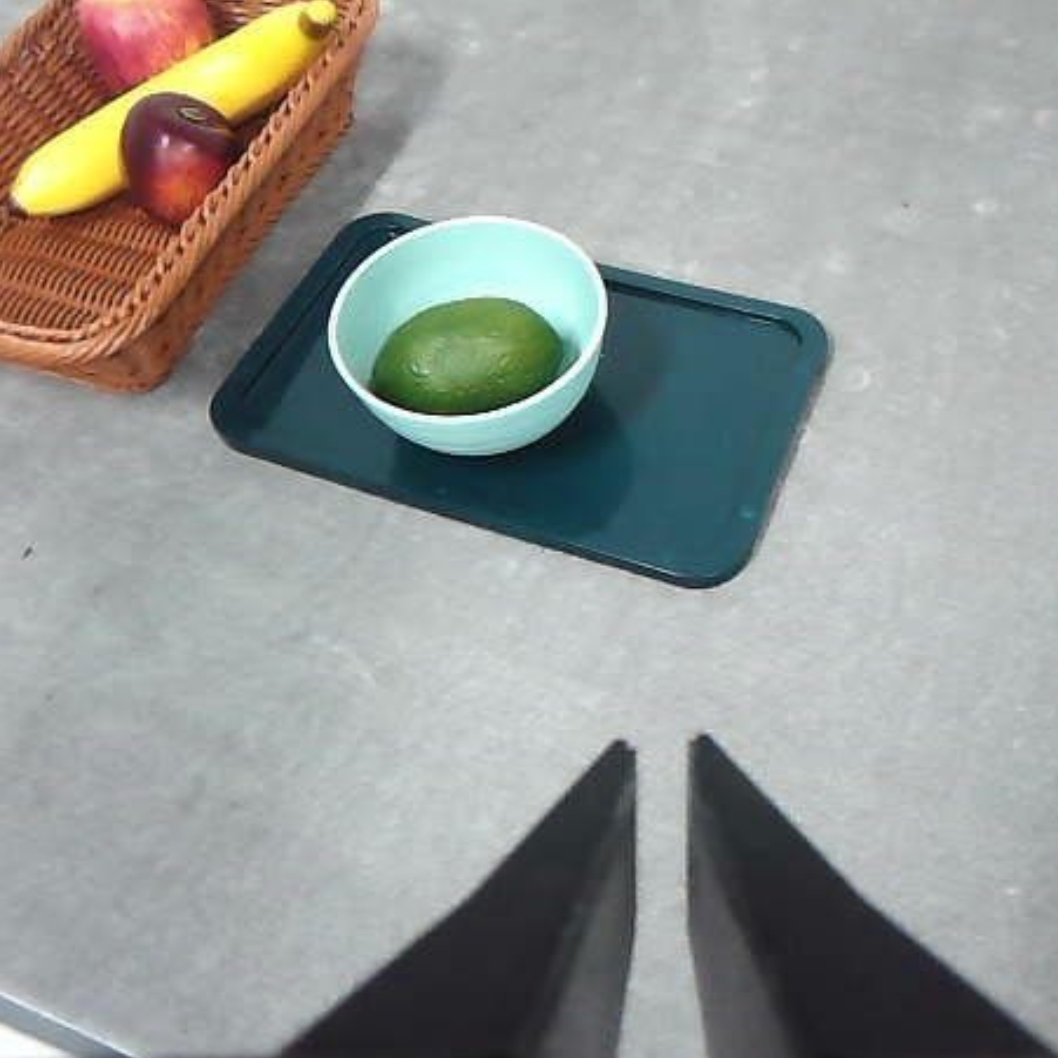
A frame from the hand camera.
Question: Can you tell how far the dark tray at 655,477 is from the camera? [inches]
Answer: 18.6 in

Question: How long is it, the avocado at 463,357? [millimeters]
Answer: 79 mm

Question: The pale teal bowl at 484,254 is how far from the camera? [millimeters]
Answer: 483 mm

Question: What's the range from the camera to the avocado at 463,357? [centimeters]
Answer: 44.6 cm

